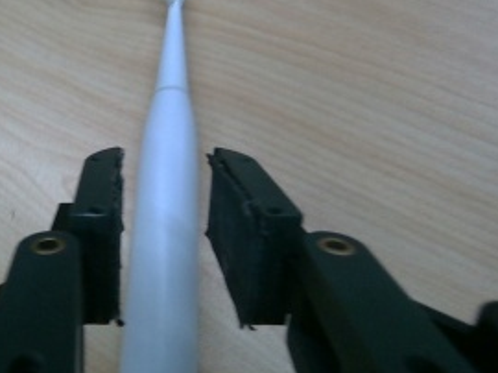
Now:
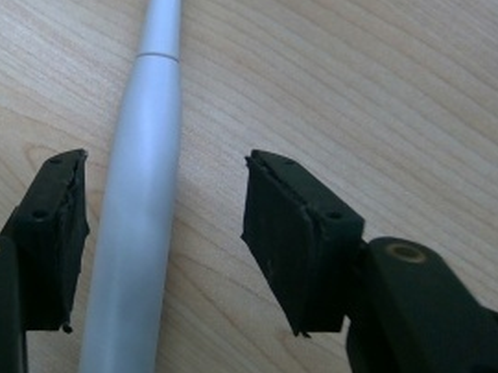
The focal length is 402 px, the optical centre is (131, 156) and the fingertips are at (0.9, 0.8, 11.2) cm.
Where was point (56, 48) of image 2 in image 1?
[88, 103]
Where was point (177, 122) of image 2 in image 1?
[193, 137]
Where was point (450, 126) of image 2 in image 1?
[441, 131]
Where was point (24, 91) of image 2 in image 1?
[62, 136]
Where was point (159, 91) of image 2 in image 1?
[176, 114]
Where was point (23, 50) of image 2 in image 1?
[61, 107]
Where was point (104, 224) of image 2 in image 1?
[136, 224]
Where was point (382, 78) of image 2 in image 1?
[368, 101]
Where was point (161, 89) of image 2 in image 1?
[177, 113]
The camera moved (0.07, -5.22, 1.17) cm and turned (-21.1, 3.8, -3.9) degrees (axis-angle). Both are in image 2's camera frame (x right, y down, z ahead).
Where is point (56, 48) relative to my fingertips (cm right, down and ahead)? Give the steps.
Same point in image 1: (88, 103)
Lens distortion: small
Without the rotation = (88, 103) rotated by (21.1, -3.8, 3.9) degrees = (63, -69)
Shift in y = -69 - 48 = -117 px
Pixels from centre = -69 - 156 = -225 px
Depth = (focal length × move down - pixels from centre × move ahead) / shift = (402 × (-5.22) - (-225) × 1.17) / (-117) = (-2098.44 - (-263.25)) / (-117) = -1835.19 / (-117) = 15.7 cm
Right of the camera = (x - centre x) × depth / focal length = (56 - 131) × 15.7 / 402 = -2.9 cm
Down from the camera = (y - centre y) × depth / focal length = (48 - 156) × 15.7 / 402 = -4.2 cm
From the fingertips = (right, down, depth) - fingertips = (-2.9, -4.2, 15.7) - (0.9, 0.8, 11.2) = (-3.8, -5.0, 4.5) cm
Is that point where the fingertips would close? no
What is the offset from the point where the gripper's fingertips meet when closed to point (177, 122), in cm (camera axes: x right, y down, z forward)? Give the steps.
Same point in image 1: (193, 137)
Lens distortion: small
Without the rotation = (193, 137) rotated by (21.1, -3.8, 3.9) degrees = (177, -17)
Shift in y = -17 - 122 = -139 px
Pixels from centre = -17 - 156 = -173 px
Depth = (focal length × move down - pixels from centre × move ahead) / shift = (402 × (-5.22) - (-173) × 1.17) / (-139) = (-2098.44 - (-202.41)) / (-139) = -1896.03 / (-139) = 13.6 cm
Right of the camera = (x - centre x) × depth / focal length = (177 - 131) × 13.6 / 402 = 1.6 cm
Down from the camera = (y - centre y) × depth / focal length = (122 - 156) × 13.6 / 402 = -1.2 cm
From the fingertips = (right, down, depth) - fingertips = (1.6, -1.2, 13.6) - (0.9, 0.8, 11.2) = (0.7, -2.0, 2.4) cm
Is that point where the fingertips would close? no
